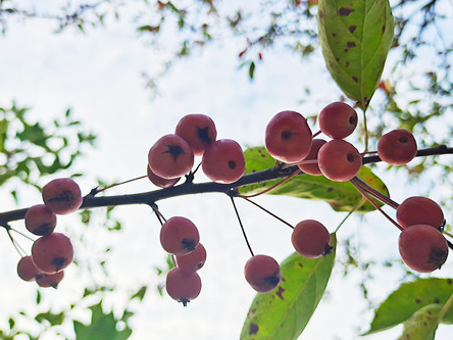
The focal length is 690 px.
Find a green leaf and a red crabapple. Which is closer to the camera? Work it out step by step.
Green leaf: at (311, 184), depth: about 26.1 cm
Red crabapple: at (288, 137), depth: about 20.3 cm
Comparison: 20.3 < 26.1
Closer to the camera: red crabapple
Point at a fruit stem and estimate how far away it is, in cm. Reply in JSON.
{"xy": [272, 186], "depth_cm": 23.0}
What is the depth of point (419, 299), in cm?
25.1
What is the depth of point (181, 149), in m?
0.200
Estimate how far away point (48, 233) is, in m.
0.215
